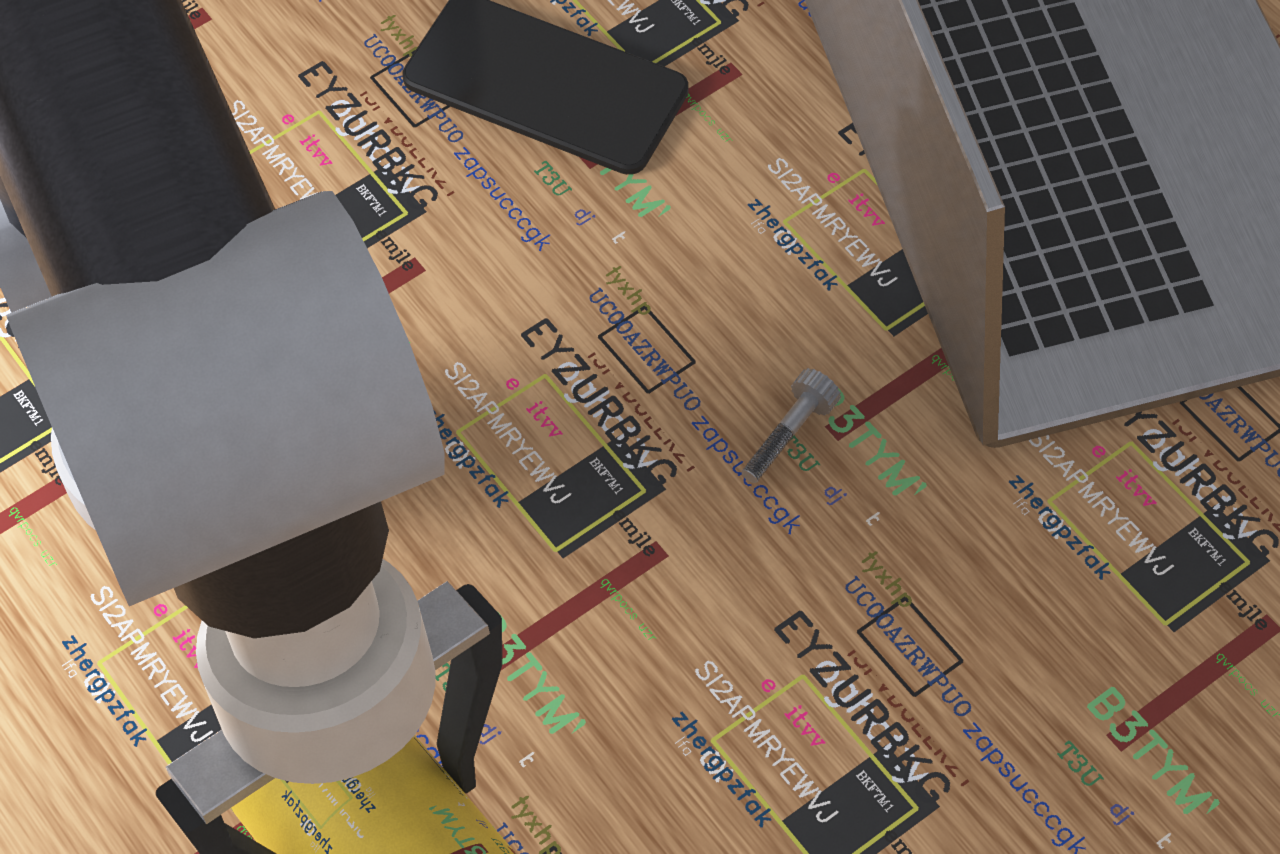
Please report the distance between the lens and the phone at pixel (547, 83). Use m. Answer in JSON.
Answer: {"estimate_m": 1.40}
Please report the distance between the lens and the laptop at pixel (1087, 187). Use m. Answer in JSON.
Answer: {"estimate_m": 1.35}
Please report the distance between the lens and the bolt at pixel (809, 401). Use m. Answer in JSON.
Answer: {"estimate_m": 1.28}
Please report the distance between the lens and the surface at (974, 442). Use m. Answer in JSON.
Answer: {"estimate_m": 1.29}
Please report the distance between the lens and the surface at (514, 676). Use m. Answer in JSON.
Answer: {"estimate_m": 1.23}
